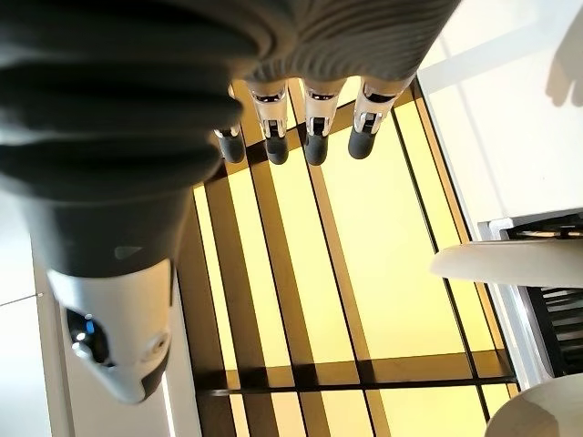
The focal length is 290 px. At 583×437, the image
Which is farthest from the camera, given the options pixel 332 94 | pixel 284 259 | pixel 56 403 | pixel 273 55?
pixel 284 259

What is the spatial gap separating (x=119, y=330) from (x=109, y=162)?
0.138ft

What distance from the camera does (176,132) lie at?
0.06 metres

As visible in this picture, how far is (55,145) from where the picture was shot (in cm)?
4.9

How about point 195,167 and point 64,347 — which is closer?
point 195,167

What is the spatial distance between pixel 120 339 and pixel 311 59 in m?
0.09

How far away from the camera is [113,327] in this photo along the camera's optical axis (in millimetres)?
69

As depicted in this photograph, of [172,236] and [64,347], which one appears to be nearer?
[172,236]

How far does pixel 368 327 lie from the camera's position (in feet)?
3.31

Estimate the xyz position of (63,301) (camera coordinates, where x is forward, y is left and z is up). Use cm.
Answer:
(6.7, 5.0, -1.6)

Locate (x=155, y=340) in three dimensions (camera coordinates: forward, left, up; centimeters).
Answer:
(7.7, 3.3, -2.9)

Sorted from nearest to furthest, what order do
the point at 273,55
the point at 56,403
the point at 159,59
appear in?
the point at 159,59 → the point at 273,55 → the point at 56,403

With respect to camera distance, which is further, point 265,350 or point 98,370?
point 265,350

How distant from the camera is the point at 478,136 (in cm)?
67.0

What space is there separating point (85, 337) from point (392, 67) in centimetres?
11.3

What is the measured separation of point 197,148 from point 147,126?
1.1 cm

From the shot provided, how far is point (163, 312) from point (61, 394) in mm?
755

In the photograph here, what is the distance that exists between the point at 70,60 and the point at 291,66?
60mm

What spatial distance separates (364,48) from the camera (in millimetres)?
78

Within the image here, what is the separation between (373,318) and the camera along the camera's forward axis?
1.00m

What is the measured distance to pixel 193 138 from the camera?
0.06 metres

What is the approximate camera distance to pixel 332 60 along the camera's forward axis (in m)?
0.08

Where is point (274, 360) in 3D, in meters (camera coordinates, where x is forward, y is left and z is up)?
(1.092, 0.012, -0.485)
